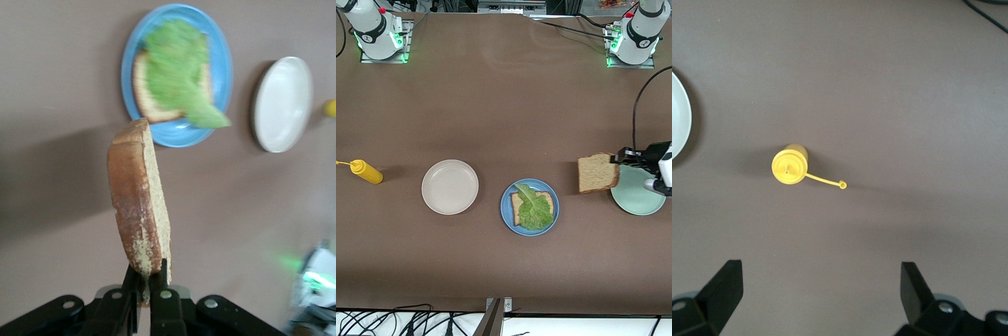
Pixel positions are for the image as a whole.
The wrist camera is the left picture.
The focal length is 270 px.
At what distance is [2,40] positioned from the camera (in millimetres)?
281

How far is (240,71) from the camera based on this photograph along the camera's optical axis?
507 millimetres

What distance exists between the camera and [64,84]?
0.327 m

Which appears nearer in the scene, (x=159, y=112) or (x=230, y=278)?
(x=159, y=112)

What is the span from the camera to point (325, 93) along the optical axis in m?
0.719

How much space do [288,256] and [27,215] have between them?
0.764m

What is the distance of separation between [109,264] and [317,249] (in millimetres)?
830

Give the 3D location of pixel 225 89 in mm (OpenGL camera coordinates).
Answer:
(99, 135, -466)

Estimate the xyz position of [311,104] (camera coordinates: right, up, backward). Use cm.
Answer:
(36.7, 16.1, -69.3)

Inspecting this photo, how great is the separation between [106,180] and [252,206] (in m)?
0.387

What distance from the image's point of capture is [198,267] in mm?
572

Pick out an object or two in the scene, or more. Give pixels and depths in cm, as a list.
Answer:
- crinkled green lettuce leaf (180, 68): 38.8 cm

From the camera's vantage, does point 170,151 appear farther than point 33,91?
Yes

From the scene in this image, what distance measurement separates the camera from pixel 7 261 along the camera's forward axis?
333 mm

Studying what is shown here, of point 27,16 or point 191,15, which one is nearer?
point 27,16

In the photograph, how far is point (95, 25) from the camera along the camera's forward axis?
334 mm

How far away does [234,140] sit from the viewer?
0.543 meters

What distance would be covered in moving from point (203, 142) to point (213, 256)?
0.262 meters
